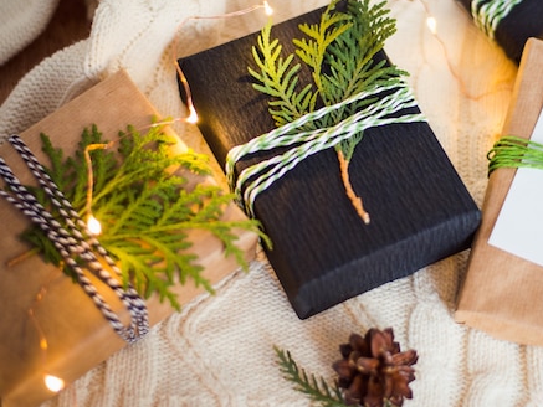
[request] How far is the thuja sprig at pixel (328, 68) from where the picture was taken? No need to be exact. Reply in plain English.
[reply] It's roughly 53 centimetres from the lens.
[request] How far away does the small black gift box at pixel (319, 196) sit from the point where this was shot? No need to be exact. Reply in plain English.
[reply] Close to 50 centimetres.
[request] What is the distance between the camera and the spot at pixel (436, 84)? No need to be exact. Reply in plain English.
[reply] About 58 centimetres.
